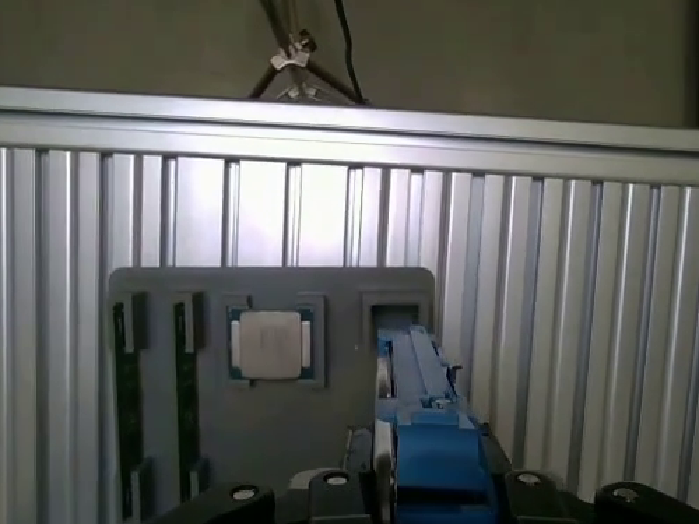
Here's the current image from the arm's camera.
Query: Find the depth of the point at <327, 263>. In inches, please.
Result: ~14.2 in
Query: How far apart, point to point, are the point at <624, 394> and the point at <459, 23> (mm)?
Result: ~952 mm
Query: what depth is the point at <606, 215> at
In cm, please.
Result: ~35.9 cm
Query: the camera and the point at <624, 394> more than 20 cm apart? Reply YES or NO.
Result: YES
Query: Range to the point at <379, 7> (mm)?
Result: ~1119 mm
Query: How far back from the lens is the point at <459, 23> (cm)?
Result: ~112.3 cm
